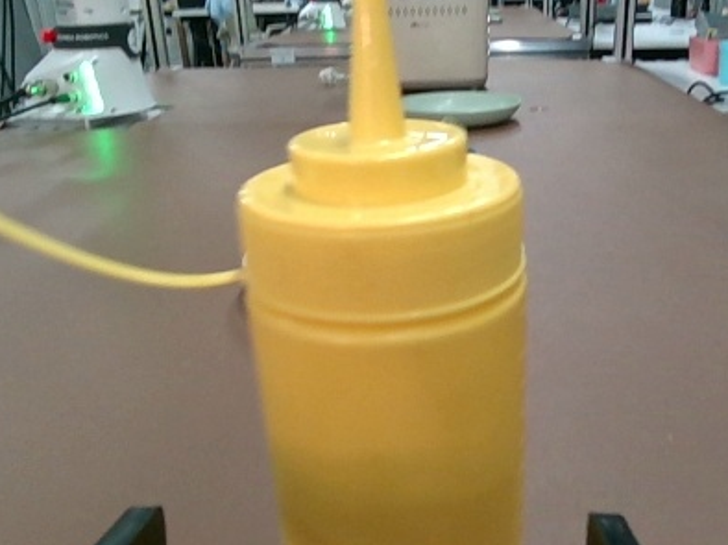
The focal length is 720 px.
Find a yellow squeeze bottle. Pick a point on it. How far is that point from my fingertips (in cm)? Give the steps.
Where the fingertips would meet: pixel (382, 527), depth ≈ 16.4 cm
Yellow squeeze bottle: pixel (381, 237), depth ≈ 12.6 cm
Ahead = object depth - fingertip depth = 12.6 - 16.4 = -3.8 cm
Right of the fingertips ≈ 0.2 cm
Down from the fingertips ≈ -6.5 cm
Straight-line distance = √(ahead² + right² + down²) = √((-3.8)² + 0.2² + (-6.5)²) = 7.5 cm
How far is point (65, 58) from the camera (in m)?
1.11
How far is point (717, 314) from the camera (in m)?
0.45
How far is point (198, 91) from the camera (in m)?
1.47
